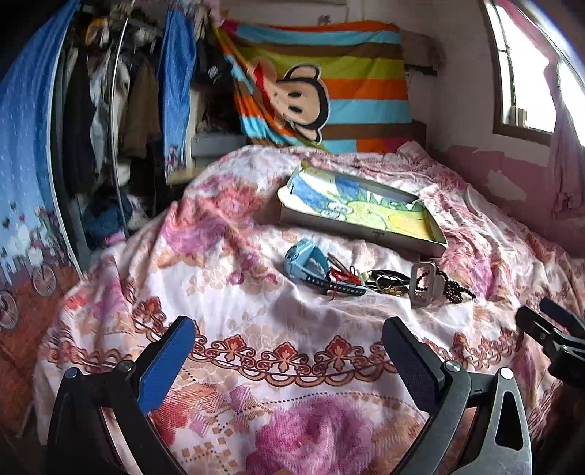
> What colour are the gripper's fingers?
Black
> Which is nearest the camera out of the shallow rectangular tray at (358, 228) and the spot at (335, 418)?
That's the spot at (335, 418).
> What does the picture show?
A gripper faces a flower-patterned cloth holding a shallow rectangular tray and a few small items, with hanging clothes and a striped cartoon towel behind.
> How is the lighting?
Bright daylight comes in through a window on the right.
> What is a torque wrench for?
Tightening bolts to a set torque
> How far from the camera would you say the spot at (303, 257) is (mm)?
Roughly 301 mm from the viewpoint.
